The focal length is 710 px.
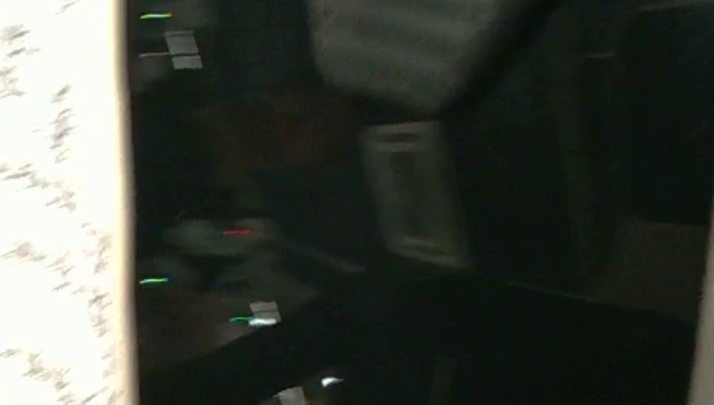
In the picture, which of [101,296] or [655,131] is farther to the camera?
[655,131]

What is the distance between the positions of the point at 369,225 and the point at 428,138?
3.5 cm

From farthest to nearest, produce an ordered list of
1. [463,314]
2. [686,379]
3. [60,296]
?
[686,379] → [463,314] → [60,296]

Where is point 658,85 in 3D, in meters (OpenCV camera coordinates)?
(0.110, -0.043, 0.266)

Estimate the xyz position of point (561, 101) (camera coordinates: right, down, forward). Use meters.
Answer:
(0.069, -0.034, 0.247)

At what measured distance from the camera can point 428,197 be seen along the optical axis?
0.24 m

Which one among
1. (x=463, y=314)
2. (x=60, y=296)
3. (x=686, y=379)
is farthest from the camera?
(x=686, y=379)

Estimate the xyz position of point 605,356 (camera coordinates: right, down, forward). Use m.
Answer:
(0.089, 0.055, 0.253)

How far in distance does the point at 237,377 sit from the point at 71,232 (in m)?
0.07

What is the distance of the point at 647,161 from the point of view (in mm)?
262

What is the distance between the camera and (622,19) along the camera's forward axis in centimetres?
26.1

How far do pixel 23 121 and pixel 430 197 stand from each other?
128 mm

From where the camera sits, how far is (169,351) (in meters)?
0.21

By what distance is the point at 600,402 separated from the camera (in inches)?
9.88

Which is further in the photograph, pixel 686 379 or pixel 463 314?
pixel 686 379

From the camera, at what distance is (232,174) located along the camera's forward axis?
0.22 meters

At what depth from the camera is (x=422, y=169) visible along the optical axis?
0.24m

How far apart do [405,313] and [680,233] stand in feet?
0.37

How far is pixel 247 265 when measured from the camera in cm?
22.2

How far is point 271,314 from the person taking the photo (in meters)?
0.22

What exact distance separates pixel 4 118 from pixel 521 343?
18.0cm

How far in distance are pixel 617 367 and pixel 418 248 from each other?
0.09 metres

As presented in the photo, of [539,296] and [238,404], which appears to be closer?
[238,404]
